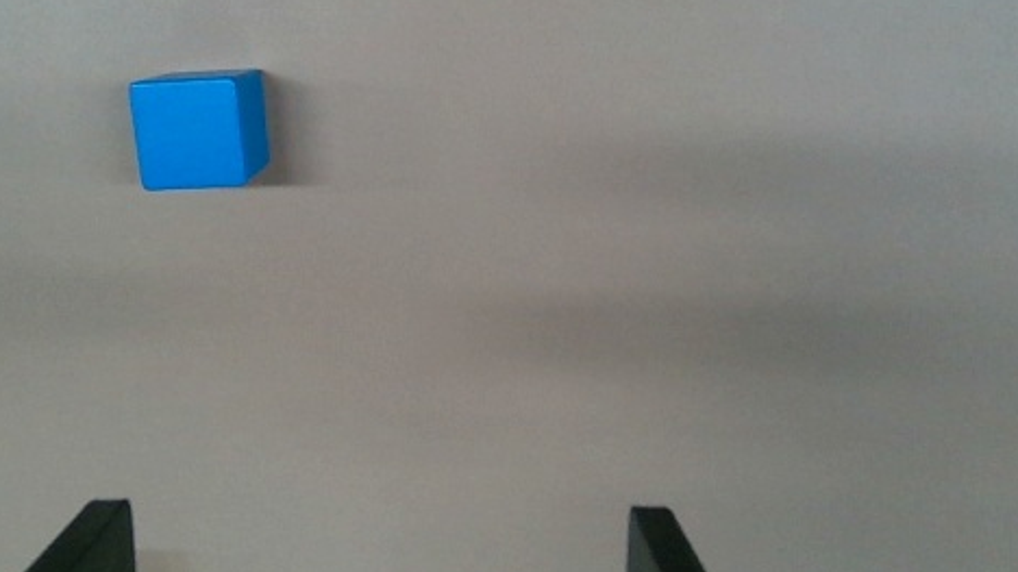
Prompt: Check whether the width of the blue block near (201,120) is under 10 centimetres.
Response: yes

